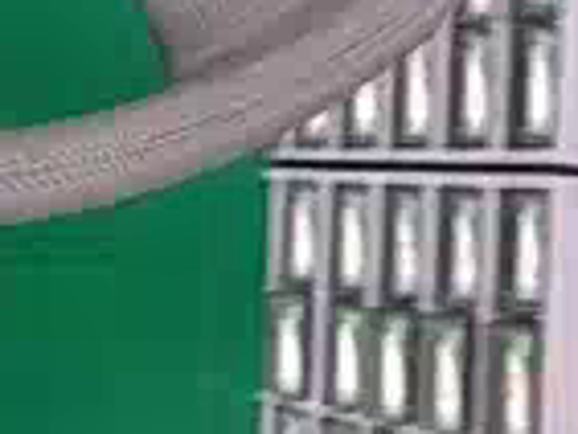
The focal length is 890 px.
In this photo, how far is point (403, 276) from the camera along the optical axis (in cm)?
56.7

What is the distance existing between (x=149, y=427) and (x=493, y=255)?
24.2cm

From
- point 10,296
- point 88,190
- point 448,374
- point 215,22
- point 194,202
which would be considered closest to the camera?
point 88,190

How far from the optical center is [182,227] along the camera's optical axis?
58.5cm

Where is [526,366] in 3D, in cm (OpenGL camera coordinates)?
(13.8, -8.7, -51.0)

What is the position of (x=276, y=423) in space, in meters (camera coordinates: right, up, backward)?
(-0.008, -0.146, -0.633)

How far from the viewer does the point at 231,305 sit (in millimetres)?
624

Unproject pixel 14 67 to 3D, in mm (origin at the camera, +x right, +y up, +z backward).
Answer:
(-152, 83, -495)

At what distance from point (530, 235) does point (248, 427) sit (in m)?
0.255

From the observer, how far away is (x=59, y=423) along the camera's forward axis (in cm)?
52.2

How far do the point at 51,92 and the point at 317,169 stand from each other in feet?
0.640

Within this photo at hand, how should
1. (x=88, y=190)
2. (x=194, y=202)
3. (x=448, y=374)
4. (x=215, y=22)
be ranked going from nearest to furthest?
(x=88, y=190) < (x=215, y=22) < (x=448, y=374) < (x=194, y=202)

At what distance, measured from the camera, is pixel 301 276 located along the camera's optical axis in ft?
2.031

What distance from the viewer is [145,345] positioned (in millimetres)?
567

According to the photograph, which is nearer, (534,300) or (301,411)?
(534,300)

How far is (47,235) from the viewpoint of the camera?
51.0 centimetres

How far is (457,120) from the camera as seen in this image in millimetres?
555

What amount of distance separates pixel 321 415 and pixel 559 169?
0.233 meters

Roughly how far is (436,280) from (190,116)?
437 millimetres

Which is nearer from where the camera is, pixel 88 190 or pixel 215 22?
pixel 88 190

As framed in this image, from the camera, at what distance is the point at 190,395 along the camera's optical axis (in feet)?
1.965

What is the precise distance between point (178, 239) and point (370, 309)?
134mm
